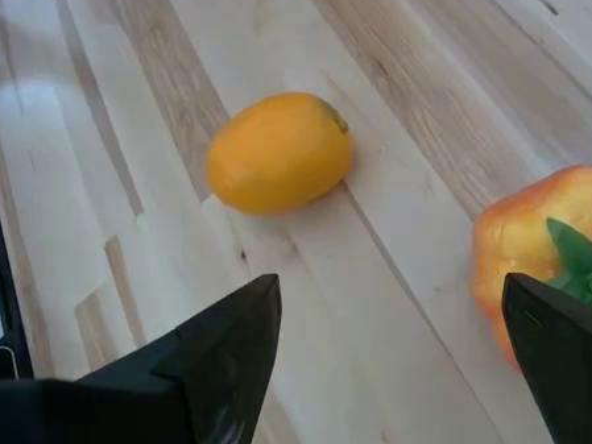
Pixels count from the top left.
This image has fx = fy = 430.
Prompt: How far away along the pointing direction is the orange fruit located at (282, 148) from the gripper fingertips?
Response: 106 millimetres more.

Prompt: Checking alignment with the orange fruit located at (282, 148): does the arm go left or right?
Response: From what I can see, left.

